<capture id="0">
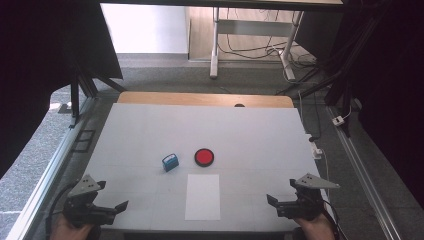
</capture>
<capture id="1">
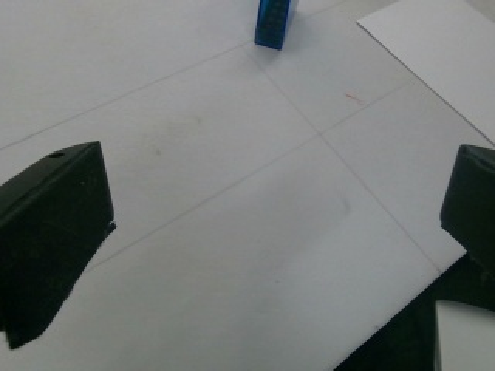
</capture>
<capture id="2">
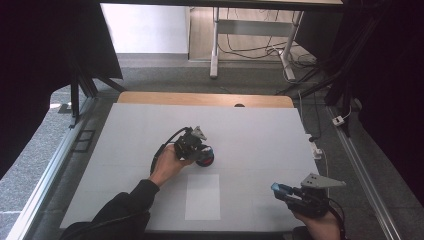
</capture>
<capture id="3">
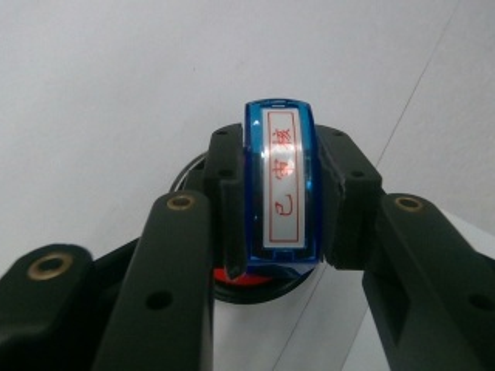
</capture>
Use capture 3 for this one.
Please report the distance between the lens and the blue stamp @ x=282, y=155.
About 82 millimetres.
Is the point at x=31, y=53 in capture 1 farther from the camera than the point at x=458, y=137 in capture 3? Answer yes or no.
Yes.
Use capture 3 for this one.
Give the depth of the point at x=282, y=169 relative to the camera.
About 81 millimetres.
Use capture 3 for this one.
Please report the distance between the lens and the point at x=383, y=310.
About 74 millimetres.
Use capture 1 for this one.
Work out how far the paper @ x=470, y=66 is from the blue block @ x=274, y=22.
About 157 millimetres.
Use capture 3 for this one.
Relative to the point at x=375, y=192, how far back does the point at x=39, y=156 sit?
About 84 millimetres.
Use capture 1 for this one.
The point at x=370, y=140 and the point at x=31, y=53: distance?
About 235 millimetres.
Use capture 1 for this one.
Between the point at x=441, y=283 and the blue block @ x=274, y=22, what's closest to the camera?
The point at x=441, y=283.
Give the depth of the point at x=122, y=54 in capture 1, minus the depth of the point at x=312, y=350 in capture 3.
100 millimetres.
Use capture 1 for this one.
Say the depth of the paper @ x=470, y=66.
About 254 millimetres.
